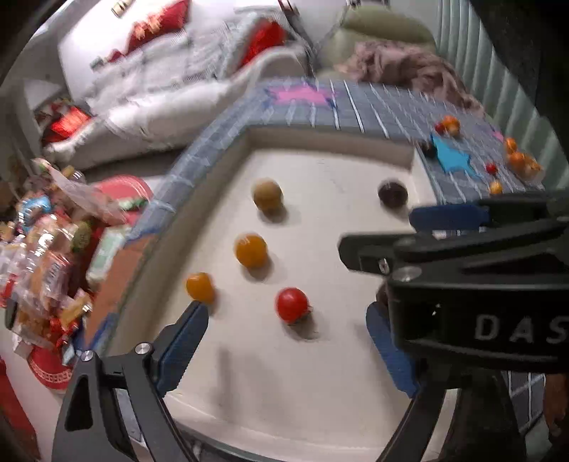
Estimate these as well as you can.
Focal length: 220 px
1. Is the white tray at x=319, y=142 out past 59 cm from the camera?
No
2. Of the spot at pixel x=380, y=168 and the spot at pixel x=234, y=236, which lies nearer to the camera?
From the camera's viewpoint, the closer of the spot at pixel x=380, y=168 and the spot at pixel x=234, y=236 is the spot at pixel x=234, y=236.
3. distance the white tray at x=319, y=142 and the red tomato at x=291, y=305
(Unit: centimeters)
Measured point to point, the white tray at x=319, y=142 and the red tomato at x=291, y=305 are 19.8 cm apart.
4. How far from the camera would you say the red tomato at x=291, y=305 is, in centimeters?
The red tomato at x=291, y=305 sits 12.0 cm from the camera.
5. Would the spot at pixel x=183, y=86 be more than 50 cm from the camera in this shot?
Yes
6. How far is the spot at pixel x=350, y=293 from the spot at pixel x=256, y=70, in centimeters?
The vector from the spot at pixel x=350, y=293 to the spot at pixel x=256, y=70 has a length of 98.4 cm.
